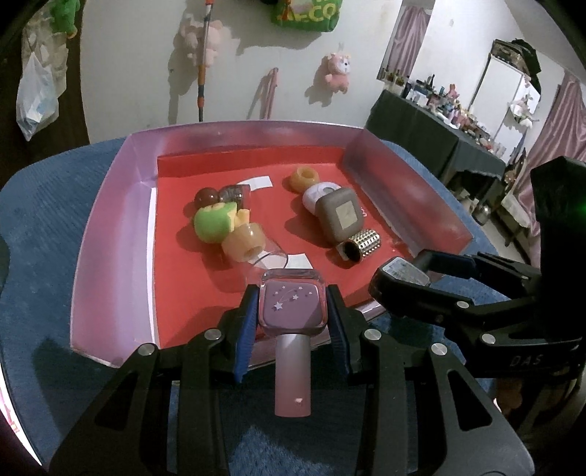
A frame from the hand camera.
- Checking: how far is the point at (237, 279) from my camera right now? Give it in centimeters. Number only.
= 17.7
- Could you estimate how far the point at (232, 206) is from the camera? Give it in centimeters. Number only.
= 18.2
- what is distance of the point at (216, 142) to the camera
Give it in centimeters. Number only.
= 23.6
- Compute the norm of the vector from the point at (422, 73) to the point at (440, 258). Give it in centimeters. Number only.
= 180.2
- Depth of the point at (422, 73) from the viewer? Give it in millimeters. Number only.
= 1158
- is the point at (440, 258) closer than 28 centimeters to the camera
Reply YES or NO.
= YES
